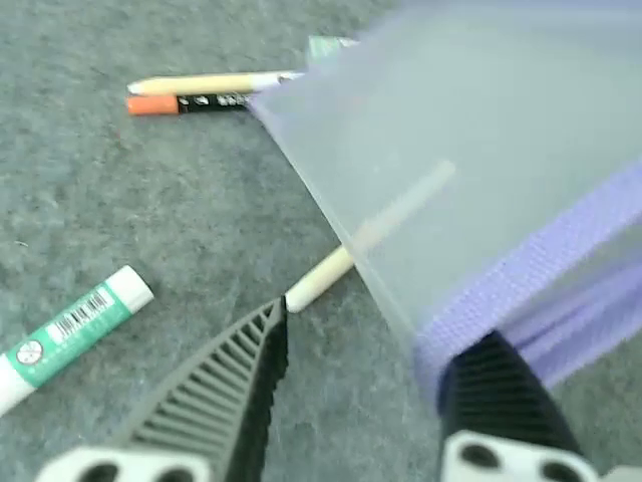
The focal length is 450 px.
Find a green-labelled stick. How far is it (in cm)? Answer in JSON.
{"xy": [71, 337], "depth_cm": 19.2}
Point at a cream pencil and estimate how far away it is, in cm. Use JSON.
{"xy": [321, 281], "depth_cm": 24.0}
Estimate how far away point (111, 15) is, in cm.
27.1
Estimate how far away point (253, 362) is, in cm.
10.0
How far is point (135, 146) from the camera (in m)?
0.25
